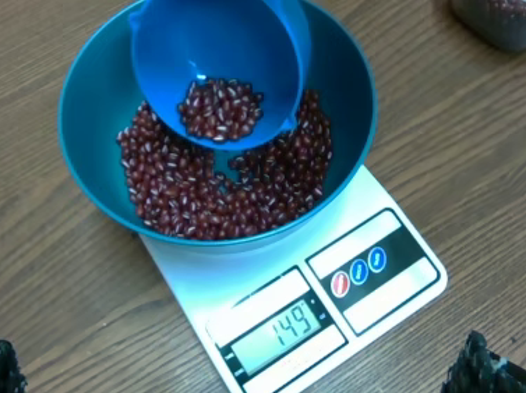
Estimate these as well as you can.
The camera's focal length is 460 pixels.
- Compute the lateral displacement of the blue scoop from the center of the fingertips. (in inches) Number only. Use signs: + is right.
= -0.4
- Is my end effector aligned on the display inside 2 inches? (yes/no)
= no
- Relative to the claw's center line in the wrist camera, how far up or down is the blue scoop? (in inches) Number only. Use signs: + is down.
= -2.2
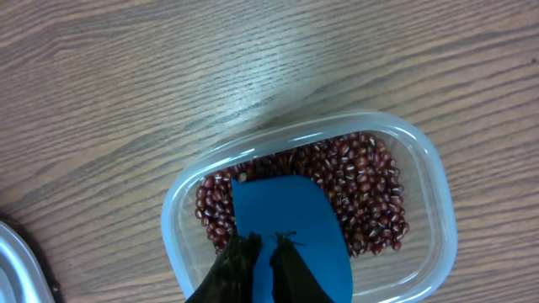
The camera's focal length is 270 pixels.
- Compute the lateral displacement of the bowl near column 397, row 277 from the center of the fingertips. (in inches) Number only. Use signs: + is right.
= +4.3
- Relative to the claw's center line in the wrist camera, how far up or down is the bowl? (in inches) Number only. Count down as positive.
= +4.8
